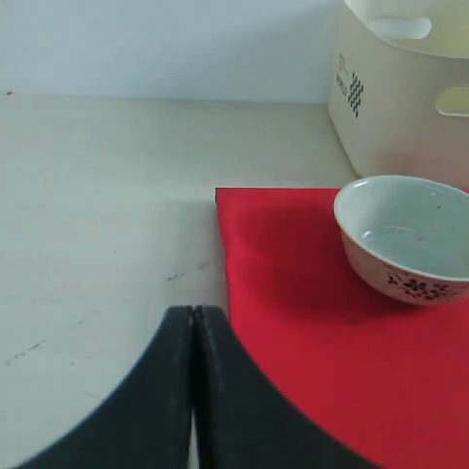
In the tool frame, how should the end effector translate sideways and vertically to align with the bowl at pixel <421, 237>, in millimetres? It's 186 millimetres to the right and 87 millimetres down in the gripper's frame.
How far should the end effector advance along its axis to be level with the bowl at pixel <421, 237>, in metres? Roughly 0.264 metres.
